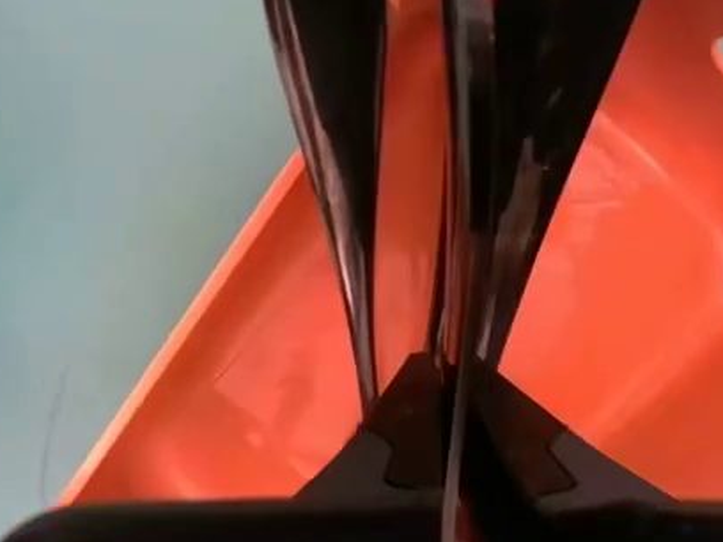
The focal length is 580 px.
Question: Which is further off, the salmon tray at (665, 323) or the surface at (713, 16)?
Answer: The salmon tray at (665, 323)

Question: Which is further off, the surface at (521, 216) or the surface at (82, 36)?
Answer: The surface at (82, 36)

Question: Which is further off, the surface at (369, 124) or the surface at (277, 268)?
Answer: The surface at (277, 268)

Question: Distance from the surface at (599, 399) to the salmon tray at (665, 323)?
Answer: About 3.0 centimeters

